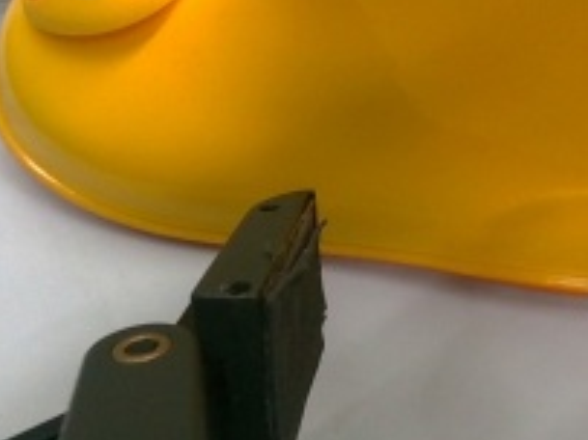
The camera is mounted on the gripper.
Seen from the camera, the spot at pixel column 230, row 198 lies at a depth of fifteen centimetres.
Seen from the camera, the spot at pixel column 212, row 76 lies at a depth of fifteen centimetres.
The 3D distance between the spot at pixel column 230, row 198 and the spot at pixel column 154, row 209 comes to two centimetres.
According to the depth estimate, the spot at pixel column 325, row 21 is thirteen centimetres from the camera.
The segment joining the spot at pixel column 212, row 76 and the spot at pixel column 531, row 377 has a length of ten centimetres.
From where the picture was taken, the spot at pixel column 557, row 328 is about fifteen centimetres away.
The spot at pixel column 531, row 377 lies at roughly fourteen centimetres from the camera.
